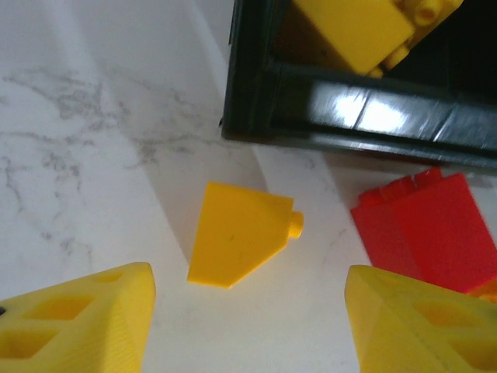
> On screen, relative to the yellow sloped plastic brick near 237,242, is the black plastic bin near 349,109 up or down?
up
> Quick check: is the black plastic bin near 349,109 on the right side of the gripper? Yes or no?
yes
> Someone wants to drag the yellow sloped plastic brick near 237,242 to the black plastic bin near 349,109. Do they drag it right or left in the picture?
right
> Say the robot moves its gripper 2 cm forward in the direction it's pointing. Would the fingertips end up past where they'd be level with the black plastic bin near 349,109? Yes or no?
no
